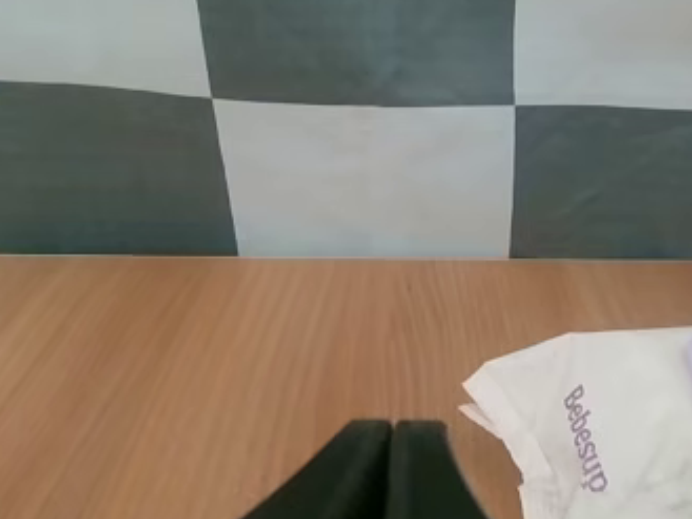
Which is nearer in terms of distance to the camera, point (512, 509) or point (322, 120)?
point (512, 509)

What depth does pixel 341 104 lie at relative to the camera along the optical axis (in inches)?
16.54

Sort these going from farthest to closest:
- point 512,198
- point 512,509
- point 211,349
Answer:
point 512,198, point 211,349, point 512,509

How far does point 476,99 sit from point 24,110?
9.14 inches

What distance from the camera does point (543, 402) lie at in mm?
267

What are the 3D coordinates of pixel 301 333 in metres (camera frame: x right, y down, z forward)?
(-0.020, 0.036, 0.407)

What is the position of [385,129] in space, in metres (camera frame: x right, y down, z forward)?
(0.021, -0.068, 0.425)

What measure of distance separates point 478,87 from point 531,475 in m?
0.22

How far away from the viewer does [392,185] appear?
0.44 meters

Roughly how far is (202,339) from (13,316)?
0.10 meters

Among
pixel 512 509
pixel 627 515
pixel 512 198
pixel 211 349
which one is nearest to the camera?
pixel 627 515

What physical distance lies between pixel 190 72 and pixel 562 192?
20.1 cm

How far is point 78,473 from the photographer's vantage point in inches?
13.29

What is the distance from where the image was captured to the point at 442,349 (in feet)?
1.26

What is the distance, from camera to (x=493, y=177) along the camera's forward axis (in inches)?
16.95

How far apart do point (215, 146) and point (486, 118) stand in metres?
0.14

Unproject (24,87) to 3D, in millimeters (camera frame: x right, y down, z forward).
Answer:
(-160, -88, 441)

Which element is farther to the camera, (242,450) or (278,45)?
(278,45)

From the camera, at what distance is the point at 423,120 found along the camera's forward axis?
0.42 meters

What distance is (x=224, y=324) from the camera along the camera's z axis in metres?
0.42

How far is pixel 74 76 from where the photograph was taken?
1.423 ft

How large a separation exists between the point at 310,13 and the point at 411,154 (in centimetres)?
8.7

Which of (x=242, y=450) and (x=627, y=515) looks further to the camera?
(x=242, y=450)
